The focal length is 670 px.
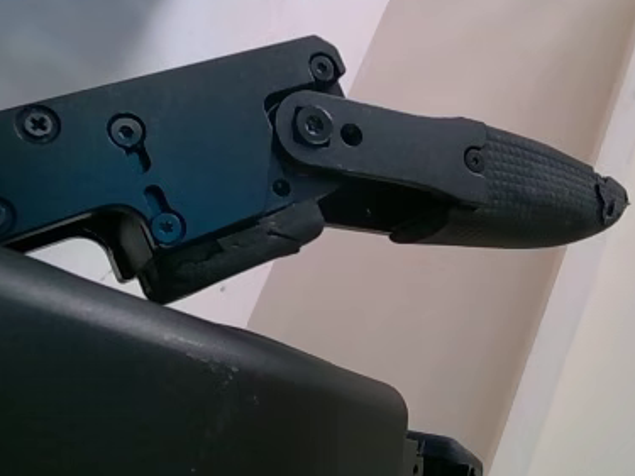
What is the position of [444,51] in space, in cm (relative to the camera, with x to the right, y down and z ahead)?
(12.0, -17.6, 61.7)

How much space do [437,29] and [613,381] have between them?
1.233ft

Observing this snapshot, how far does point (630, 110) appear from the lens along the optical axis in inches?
21.50

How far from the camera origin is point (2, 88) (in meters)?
0.260

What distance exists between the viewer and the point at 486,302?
56.4cm

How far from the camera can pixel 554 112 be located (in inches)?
23.49

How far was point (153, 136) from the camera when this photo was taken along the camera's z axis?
0.256 ft

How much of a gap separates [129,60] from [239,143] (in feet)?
0.844

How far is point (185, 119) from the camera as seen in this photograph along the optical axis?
80 mm

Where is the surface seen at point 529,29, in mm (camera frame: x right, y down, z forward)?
(198, -195, 605)

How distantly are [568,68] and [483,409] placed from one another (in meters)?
0.317

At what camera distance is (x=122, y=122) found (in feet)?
0.251

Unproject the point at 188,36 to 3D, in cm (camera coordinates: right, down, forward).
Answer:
(-6.7, -10.5, 35.0)

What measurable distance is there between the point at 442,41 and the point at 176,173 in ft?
1.920

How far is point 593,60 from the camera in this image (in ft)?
1.943

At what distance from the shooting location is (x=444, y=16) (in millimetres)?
622

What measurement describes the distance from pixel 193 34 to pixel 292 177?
0.959 feet

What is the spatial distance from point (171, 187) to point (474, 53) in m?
0.582
